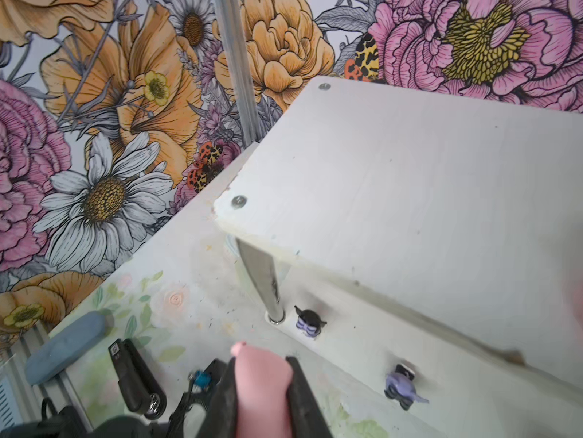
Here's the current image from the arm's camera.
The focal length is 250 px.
Between pixel (547,222) and pixel (76,372), the lens is nearest to pixel (547,222).
Between pixel (356,350) and pixel (230,300), the lens is nearest to pixel (356,350).
Between pixel (48,125) and pixel (78,325), the lens is nearest to pixel (48,125).
Measured in 3D, the distance from pixel (356,350) to pixel (230,300) is 26 centimetres.
The depth of pixel (480,86) is 41 centimetres.
The 3D distance between pixel (547,222) and pixel (48,125) comes to 63 centimetres.
In the real scene, pixel (76,372) and pixel (480,86) are separated by 85 centimetres, point to point.
